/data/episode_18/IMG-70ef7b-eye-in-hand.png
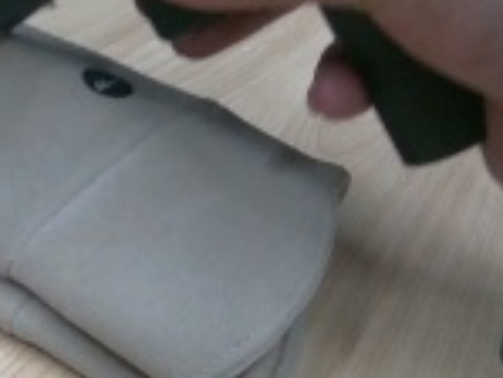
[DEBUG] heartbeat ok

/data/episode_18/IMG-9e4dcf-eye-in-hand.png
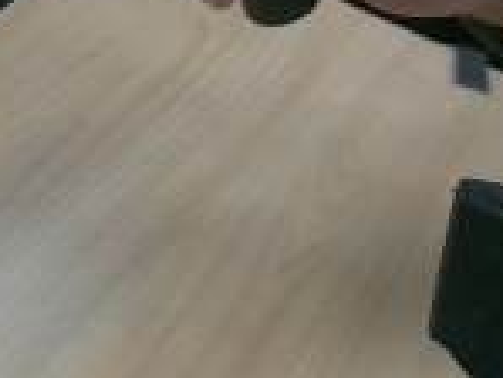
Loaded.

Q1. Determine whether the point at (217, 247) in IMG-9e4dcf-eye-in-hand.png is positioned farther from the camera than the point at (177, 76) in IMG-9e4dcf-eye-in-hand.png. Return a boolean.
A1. false

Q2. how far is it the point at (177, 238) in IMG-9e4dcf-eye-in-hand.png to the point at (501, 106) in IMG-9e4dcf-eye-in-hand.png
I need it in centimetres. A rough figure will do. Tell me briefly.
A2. About 24 cm.

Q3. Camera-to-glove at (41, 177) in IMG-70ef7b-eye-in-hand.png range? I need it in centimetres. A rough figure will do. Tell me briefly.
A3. Roughly 18 cm.

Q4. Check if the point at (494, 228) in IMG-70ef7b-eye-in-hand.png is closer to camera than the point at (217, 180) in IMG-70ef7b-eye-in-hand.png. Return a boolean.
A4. false

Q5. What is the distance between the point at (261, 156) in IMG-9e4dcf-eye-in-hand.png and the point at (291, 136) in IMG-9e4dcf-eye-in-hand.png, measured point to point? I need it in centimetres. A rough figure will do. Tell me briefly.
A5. Looks like 3 cm.

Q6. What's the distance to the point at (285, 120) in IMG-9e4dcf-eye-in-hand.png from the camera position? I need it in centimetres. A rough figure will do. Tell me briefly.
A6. I'd estimate 43 cm.

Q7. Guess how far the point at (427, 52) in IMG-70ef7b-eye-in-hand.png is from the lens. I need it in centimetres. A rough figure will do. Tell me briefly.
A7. The depth is 15 cm.

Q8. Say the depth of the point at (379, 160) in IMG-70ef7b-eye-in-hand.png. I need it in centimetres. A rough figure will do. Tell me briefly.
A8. Around 28 cm.

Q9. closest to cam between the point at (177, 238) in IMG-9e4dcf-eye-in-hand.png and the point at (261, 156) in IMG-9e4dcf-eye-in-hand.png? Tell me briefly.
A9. Looks like the point at (177, 238) in IMG-9e4dcf-eye-in-hand.png.

